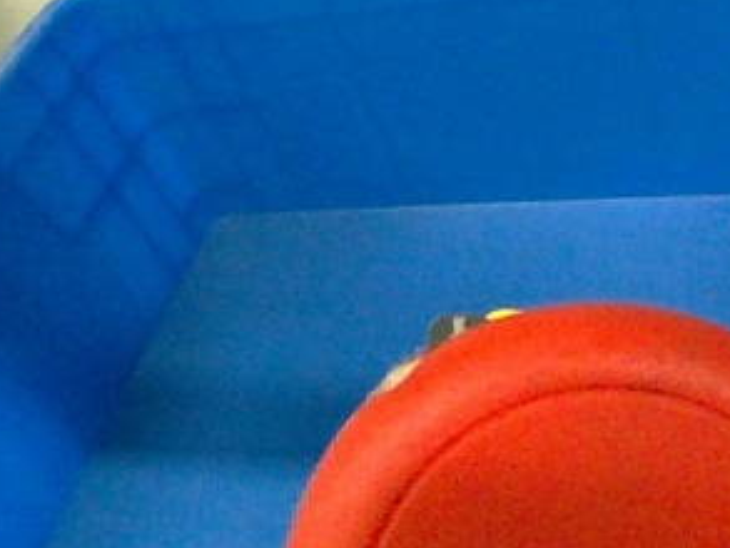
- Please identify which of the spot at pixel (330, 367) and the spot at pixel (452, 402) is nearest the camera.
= spot at pixel (452, 402)
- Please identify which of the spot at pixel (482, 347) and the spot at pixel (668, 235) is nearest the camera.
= spot at pixel (482, 347)
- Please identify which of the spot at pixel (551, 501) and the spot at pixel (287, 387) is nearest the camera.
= spot at pixel (551, 501)
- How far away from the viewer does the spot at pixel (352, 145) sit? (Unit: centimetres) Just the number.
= 52.1
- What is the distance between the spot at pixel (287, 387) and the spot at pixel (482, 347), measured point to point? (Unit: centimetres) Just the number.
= 44.3
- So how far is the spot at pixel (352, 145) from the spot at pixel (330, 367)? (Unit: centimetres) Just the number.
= 11.5
